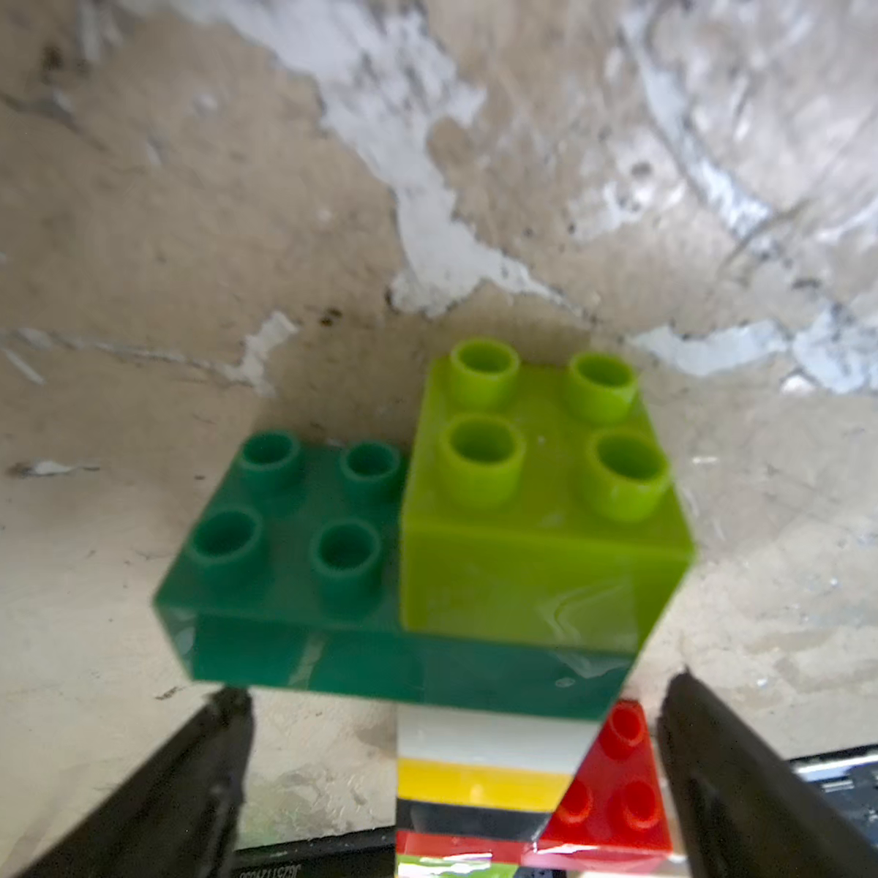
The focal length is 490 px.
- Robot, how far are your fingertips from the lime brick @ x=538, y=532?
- 59 millimeters.
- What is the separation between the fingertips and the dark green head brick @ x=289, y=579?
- 50 millimeters.
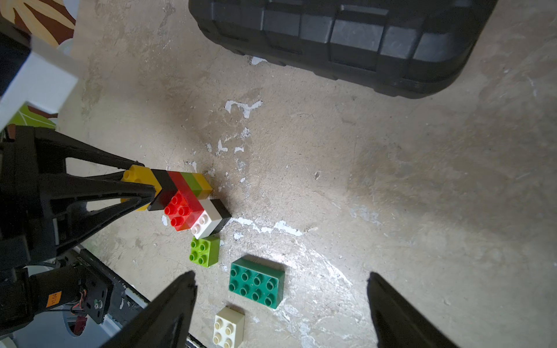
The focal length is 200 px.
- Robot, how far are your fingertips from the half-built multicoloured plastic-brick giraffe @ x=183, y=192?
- 174 millimeters.
